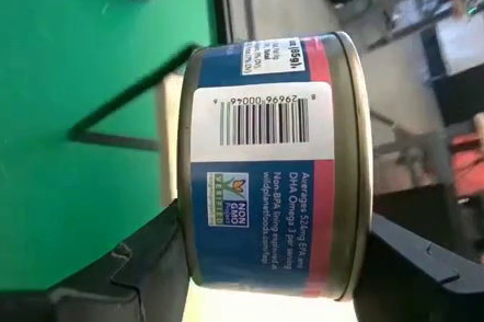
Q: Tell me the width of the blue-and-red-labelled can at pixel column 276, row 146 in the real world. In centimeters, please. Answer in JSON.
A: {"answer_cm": 4.4}
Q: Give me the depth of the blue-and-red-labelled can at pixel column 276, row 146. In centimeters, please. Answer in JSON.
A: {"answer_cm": 8.1}
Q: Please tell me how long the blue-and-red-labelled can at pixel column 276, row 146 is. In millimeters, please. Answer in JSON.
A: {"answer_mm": 67}
